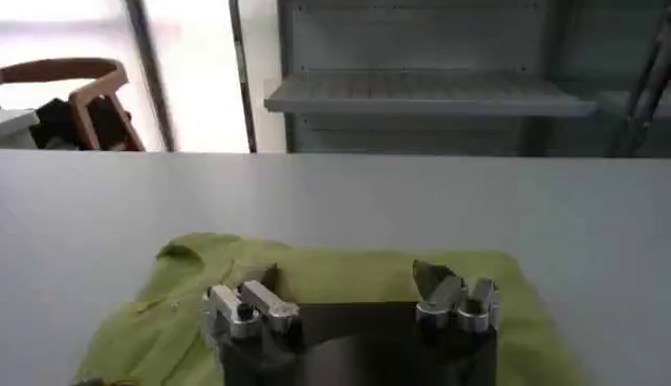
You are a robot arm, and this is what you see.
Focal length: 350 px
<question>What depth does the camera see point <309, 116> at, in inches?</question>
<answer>It's about 52.7 in away.</answer>
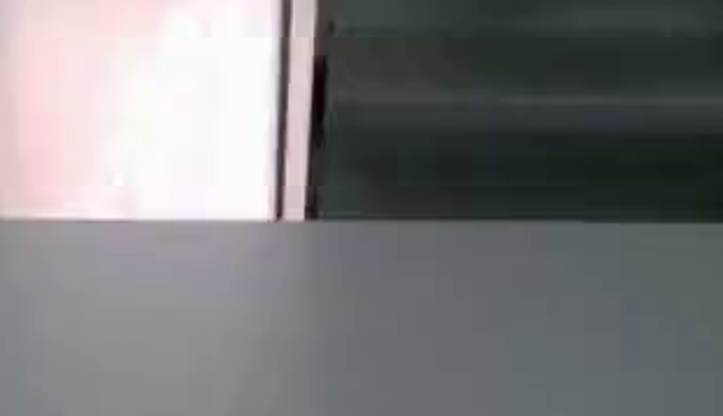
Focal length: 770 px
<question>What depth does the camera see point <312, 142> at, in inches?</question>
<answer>It's about 35.6 in away.</answer>
